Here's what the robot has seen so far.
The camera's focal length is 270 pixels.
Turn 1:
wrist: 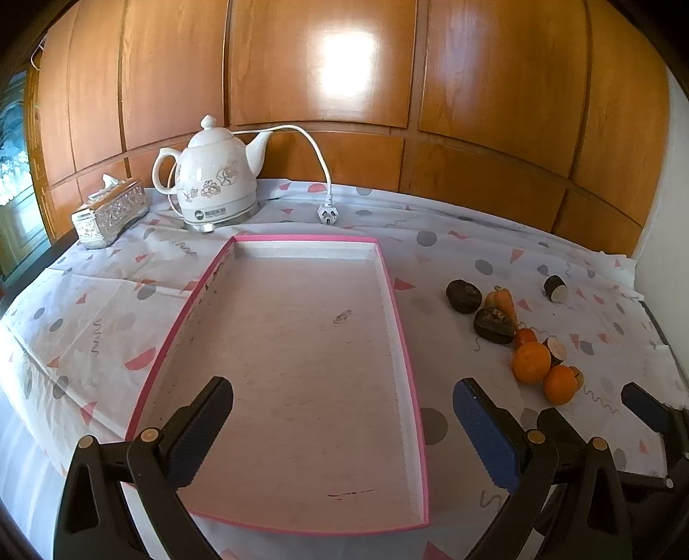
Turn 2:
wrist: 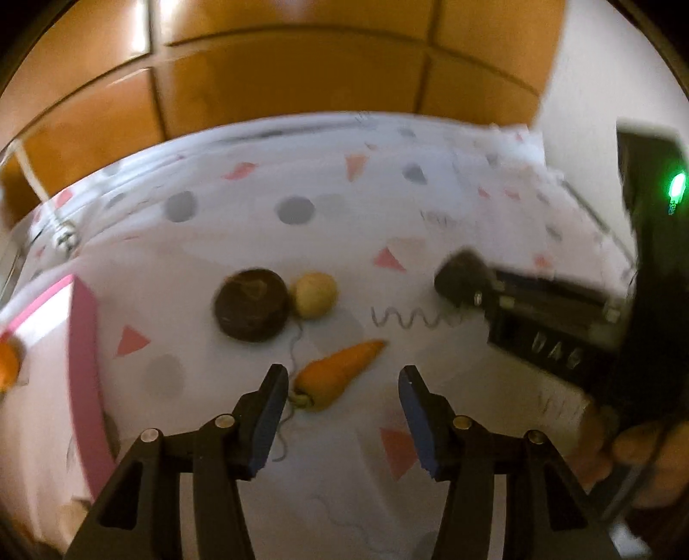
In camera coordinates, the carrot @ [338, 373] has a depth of 11.8cm.
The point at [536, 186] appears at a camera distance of 31.5cm.
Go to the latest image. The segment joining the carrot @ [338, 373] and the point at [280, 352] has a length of 3.5cm.
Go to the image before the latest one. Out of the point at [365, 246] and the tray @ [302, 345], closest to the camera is the tray @ [302, 345].
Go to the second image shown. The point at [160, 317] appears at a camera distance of 13.5cm.
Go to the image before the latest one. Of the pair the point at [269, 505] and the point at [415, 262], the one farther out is the point at [415, 262].
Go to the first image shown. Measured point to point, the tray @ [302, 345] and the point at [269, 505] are 13.3cm apart.
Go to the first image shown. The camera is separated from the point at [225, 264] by 29.2cm.
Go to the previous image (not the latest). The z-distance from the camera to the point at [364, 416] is 17.2cm.
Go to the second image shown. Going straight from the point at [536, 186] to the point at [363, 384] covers 42.7cm.
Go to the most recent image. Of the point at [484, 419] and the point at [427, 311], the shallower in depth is the point at [484, 419].
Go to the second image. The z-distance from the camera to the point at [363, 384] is 12.9cm.
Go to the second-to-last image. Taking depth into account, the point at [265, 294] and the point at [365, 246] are 13.3cm apart.
